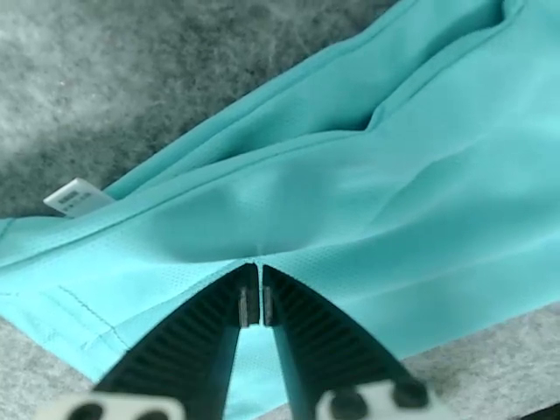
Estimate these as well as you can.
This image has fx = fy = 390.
> Give the depth of the spot at pixel (529, 87) relative to the camera. (Unit: m)
0.110 m
> Depth reading at the spot at pixel (399, 121)? (Unit: m)
0.111 m
> Pick the nearer of the spot at pixel (109, 357) and the spot at pixel (254, 162).
The spot at pixel (254, 162)
